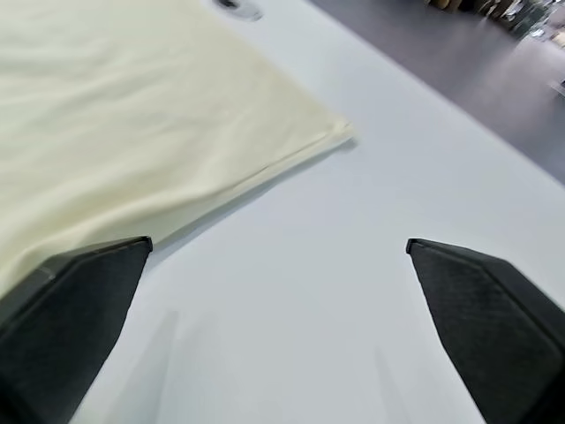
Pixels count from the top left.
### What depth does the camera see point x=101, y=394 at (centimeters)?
9.2 cm.

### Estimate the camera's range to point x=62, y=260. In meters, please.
0.064 m.

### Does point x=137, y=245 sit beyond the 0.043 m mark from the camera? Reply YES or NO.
YES.

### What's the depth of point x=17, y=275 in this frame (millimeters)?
104 mm.

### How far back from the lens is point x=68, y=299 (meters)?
0.062 m.

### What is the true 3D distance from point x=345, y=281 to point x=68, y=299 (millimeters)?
130 mm.

